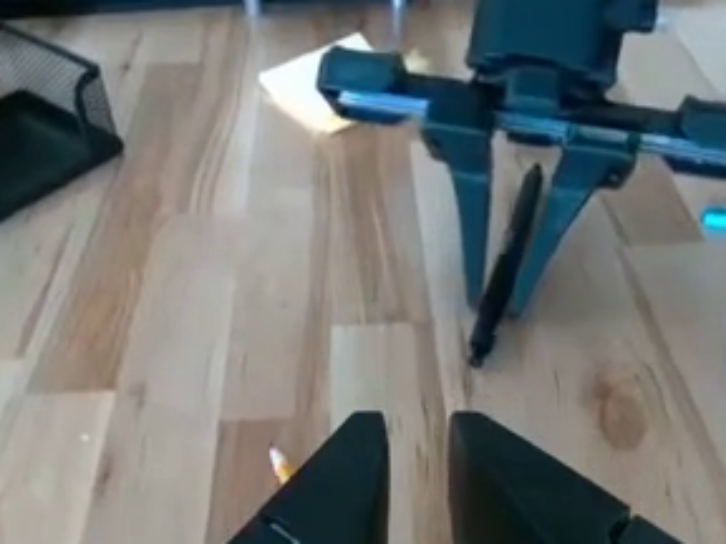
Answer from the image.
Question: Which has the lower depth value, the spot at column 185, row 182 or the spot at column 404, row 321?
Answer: The spot at column 404, row 321.

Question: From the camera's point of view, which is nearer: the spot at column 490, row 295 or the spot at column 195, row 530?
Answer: The spot at column 195, row 530.

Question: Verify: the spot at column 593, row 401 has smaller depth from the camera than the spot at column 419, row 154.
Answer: Yes.

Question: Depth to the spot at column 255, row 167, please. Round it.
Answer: ~46 centimeters.

